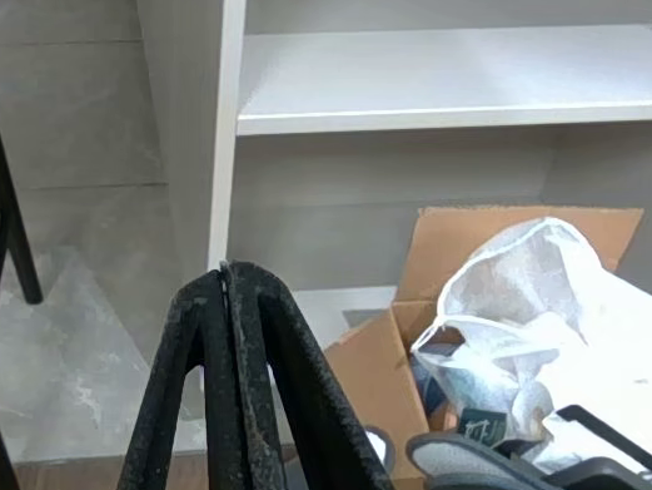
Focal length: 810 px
Prompt: Who's farther from the camera here, the spot at pixel (534, 430) or the spot at pixel (396, 169)?
Response: the spot at pixel (396, 169)

Prompt: What is the depth separation between the spot at pixel (534, 345) and the spot at pixel (50, 256), the farther of the two? A rough figure will do.
Response: 42 cm

Prompt: Now determine: the spot at pixel (99, 441) or the spot at pixel (449, 184), which is farther from the camera?
Response: the spot at pixel (449, 184)

Prompt: What's the z-distance of the spot at pixel (514, 23) from the camera? A rough figure will do.
Response: 98 cm

